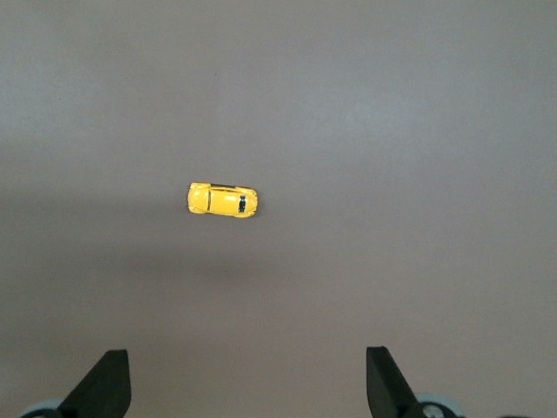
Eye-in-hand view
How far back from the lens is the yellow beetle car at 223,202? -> 566 mm.
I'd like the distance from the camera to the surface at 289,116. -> 591 mm.
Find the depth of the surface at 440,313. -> 628 mm.
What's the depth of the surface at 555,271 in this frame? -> 610 mm.
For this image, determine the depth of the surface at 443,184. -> 598 mm.
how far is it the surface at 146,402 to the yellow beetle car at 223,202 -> 374 mm.
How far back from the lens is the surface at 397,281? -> 622 mm.
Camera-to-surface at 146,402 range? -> 663 mm.
